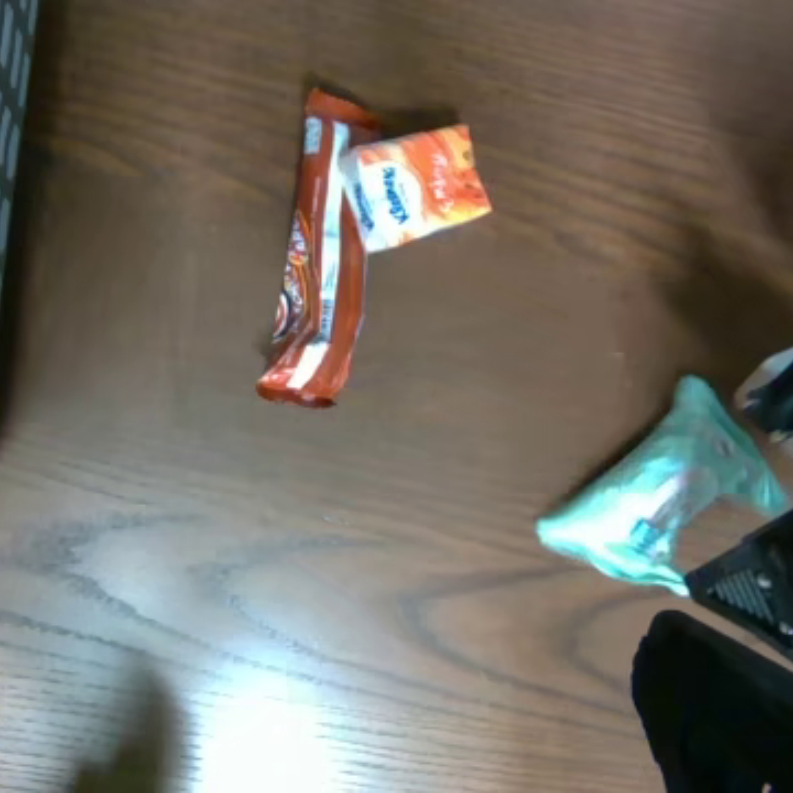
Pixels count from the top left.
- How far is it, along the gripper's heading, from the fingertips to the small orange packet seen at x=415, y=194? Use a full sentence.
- Looking down the gripper's axis, the fingertips are behind the small orange packet seen at x=415, y=194 by 302 mm.
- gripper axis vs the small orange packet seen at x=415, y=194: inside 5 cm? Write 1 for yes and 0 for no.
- 0
